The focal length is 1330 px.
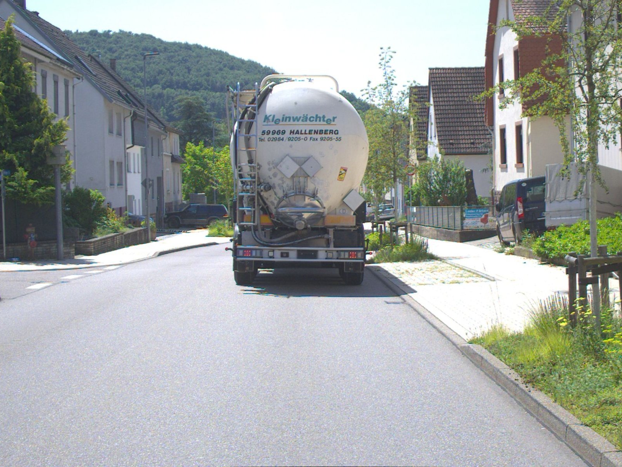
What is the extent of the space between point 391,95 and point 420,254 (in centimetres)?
451

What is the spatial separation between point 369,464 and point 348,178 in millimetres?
15452

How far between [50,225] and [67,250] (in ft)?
3.12

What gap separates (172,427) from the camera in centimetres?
945

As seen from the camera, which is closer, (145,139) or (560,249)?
(560,249)

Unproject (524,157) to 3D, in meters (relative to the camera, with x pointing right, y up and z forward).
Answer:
(8.29, 2.91, 51.56)

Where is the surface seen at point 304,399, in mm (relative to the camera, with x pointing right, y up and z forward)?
(-50, -1333, 10782)

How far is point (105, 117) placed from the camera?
68.1 m

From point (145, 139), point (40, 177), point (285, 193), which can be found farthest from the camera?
point (145, 139)

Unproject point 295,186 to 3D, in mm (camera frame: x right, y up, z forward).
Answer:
(-265, 809, 23212)

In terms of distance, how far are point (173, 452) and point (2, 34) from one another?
3587 centimetres

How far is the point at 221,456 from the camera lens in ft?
27.1

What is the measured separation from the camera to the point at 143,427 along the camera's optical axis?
9390mm

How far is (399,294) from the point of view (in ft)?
77.5

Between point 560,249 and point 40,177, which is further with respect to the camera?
point 40,177

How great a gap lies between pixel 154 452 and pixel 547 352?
14.2 ft

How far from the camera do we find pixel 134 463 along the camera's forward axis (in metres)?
8.04

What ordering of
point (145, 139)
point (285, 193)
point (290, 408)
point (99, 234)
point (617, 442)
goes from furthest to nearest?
point (145, 139) → point (99, 234) → point (285, 193) → point (290, 408) → point (617, 442)

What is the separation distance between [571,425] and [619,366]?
72.1 inches

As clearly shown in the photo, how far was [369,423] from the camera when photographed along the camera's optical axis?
31.1 feet

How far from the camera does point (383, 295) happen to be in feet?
76.1

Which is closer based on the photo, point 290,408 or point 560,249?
point 290,408

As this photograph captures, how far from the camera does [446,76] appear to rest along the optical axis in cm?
7920
